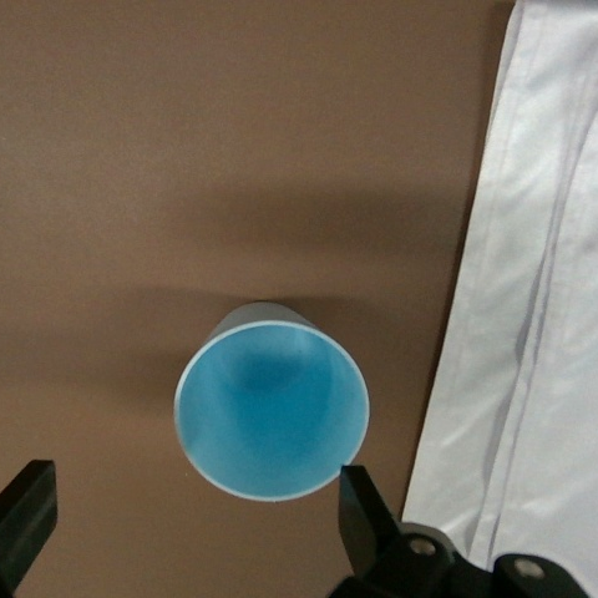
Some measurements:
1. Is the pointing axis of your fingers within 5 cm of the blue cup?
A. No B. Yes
B. Yes
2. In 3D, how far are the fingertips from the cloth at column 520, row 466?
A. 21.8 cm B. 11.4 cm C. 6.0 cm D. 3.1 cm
A. 21.8 cm
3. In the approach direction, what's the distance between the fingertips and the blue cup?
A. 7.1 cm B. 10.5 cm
B. 10.5 cm
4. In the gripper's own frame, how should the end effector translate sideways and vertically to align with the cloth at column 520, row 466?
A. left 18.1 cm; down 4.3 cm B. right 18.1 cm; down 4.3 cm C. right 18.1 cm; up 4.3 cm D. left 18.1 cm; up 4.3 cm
B. right 18.1 cm; down 4.3 cm
